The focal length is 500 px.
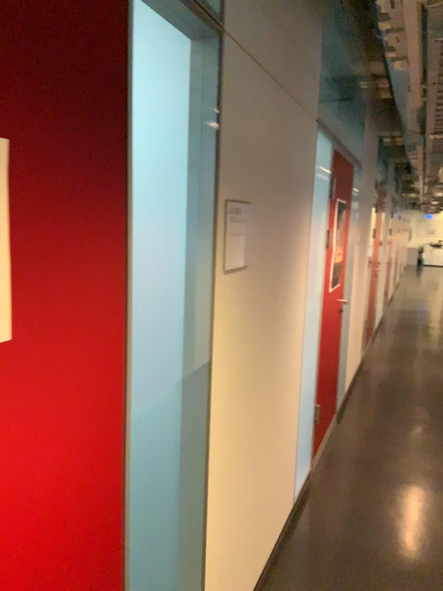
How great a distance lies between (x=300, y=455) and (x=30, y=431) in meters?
2.29

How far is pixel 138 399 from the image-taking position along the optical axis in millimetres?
1269

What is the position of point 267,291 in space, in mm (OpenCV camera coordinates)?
(184, 7, 1941)

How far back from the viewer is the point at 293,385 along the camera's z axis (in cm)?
249

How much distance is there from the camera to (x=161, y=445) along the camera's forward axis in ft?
4.64

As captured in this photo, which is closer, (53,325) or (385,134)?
(53,325)

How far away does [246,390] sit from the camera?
72.1 inches

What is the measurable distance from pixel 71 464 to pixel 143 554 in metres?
0.63

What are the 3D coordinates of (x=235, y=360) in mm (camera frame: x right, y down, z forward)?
(51, 243, 1696)

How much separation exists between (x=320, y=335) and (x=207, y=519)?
1804 millimetres

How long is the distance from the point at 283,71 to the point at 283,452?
5.52 ft

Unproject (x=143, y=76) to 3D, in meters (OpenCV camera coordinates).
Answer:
(-0.17, -0.48, 1.12)

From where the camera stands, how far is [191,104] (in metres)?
1.41

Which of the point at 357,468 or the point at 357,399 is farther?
the point at 357,399

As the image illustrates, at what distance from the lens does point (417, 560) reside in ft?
8.16

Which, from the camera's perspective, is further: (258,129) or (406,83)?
(406,83)

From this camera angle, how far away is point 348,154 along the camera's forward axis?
413 centimetres

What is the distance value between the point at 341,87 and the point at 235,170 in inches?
126

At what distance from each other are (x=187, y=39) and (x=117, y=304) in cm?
79

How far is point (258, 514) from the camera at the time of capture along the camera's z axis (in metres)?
2.07

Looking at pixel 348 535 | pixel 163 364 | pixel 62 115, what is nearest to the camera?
pixel 62 115

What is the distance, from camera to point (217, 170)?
1.40m

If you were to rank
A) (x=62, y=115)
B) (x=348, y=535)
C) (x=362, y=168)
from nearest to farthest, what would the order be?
(x=62, y=115) → (x=348, y=535) → (x=362, y=168)
